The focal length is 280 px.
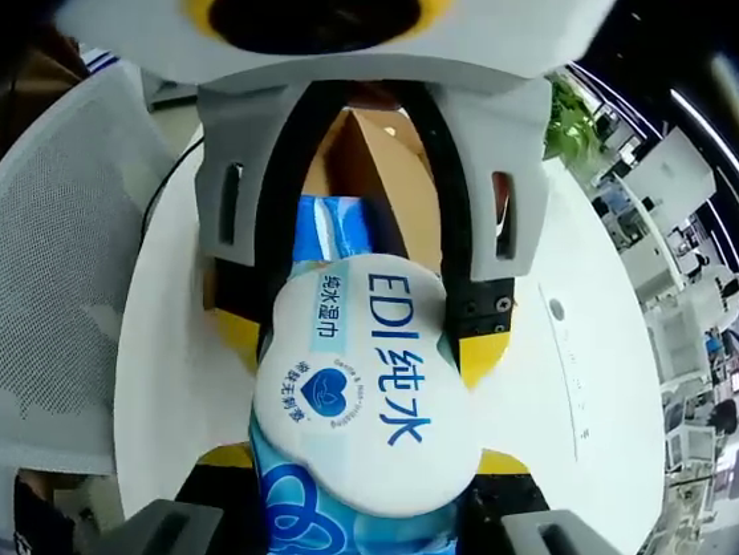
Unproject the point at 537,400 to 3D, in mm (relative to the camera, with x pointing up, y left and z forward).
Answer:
(-153, -225, 295)

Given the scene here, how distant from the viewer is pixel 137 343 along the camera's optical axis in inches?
7.72

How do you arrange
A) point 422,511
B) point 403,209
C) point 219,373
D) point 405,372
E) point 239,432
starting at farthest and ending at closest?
point 403,209 > point 219,373 > point 239,432 > point 405,372 > point 422,511

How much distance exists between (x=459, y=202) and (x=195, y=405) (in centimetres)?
24.7

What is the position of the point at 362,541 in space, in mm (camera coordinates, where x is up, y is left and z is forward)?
(-76, 1, 55)

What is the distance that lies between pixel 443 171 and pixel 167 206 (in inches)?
13.99

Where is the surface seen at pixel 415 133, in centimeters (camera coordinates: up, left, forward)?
(22.8, -7.2, 39.5)

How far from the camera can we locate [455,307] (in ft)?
0.288

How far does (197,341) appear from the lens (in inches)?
8.63

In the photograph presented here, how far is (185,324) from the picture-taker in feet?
0.732

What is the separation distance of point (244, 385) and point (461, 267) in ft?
0.701

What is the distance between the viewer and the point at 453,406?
0.079m

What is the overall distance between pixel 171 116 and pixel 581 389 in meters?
2.569

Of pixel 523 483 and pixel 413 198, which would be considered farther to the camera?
pixel 413 198

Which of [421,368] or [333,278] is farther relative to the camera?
[333,278]

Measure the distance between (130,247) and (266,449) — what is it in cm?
32.8

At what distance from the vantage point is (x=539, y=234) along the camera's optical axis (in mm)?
72

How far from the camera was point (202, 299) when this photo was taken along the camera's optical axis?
24.1cm

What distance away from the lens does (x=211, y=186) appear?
0.254 ft

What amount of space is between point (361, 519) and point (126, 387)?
25.4 centimetres

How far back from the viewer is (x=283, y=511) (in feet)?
0.186

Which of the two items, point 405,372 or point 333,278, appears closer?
point 405,372

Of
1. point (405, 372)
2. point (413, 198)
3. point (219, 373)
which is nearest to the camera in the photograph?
point (405, 372)
